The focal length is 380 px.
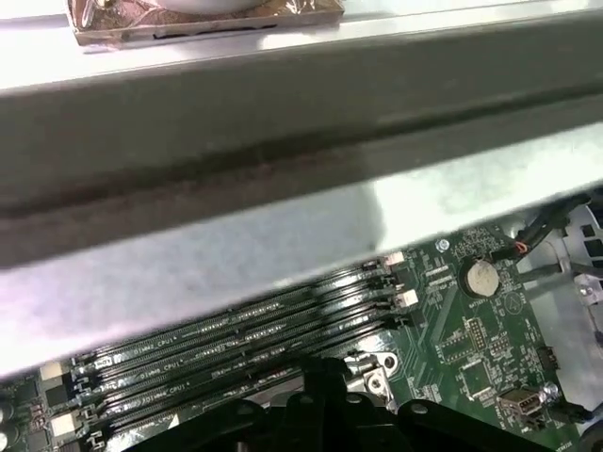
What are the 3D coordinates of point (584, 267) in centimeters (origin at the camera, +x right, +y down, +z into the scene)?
(18.3, 2.3, 23.7)

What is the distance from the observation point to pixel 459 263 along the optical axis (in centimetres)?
20.8

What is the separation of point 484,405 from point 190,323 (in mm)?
158

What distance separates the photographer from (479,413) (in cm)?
19.5

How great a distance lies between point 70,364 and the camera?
0.142m

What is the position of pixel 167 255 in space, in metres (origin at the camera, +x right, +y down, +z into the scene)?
(-0.010, 0.002, 0.028)

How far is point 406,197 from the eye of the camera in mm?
34

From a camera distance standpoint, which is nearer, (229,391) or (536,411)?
(229,391)

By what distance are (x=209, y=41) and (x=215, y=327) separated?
0.534 feet

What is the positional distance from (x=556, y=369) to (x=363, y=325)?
11.8cm

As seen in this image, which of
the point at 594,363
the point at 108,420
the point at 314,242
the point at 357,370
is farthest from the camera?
the point at 594,363

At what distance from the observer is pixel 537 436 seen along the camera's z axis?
20.1 centimetres

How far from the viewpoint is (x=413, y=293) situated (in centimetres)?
17.8

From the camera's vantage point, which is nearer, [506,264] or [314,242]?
[314,242]

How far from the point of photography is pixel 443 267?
20.5 centimetres

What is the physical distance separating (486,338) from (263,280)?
21.2 centimetres

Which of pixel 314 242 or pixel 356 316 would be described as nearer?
pixel 314 242

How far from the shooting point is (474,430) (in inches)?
3.21

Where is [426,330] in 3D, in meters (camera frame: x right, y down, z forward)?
(0.066, 0.052, 0.196)

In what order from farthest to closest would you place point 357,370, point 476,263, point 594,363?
1. point 594,363
2. point 476,263
3. point 357,370

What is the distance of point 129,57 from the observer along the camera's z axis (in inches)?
8.01

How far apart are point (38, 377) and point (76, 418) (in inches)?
1.11

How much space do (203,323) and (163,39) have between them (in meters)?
0.160
